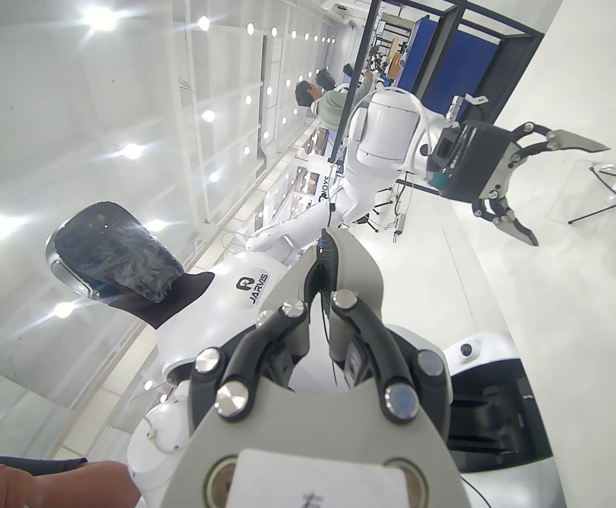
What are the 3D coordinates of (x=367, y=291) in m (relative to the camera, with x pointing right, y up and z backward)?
(0.022, -0.021, -0.096)

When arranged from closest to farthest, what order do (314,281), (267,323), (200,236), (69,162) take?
(267,323), (314,281), (69,162), (200,236)

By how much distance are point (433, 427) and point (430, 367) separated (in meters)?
0.018

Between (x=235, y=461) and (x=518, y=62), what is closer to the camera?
(x=235, y=461)

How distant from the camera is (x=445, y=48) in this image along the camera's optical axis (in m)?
0.931

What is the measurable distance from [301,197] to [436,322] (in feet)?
17.908

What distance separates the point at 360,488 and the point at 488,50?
1.783 m

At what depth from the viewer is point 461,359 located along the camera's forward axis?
0.850m

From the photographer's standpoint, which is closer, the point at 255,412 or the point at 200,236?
the point at 255,412

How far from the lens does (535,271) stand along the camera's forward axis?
367 millimetres

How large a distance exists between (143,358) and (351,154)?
4293 millimetres

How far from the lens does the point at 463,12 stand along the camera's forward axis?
817mm

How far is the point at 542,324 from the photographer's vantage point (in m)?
0.329

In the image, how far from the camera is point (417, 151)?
0.306m

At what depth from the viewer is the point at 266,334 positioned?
78 millimetres

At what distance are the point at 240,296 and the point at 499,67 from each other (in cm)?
148.4

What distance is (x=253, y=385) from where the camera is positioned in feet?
0.203

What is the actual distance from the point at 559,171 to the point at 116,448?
493.3 cm

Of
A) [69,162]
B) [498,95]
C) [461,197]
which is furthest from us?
[69,162]

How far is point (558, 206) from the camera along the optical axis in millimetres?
356

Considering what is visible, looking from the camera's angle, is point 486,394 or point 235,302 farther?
point 486,394

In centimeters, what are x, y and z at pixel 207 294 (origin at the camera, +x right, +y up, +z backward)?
(-20.7, -10.5, -43.7)

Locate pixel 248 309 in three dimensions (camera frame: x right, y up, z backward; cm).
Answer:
(-11.9, -12.5, -41.3)
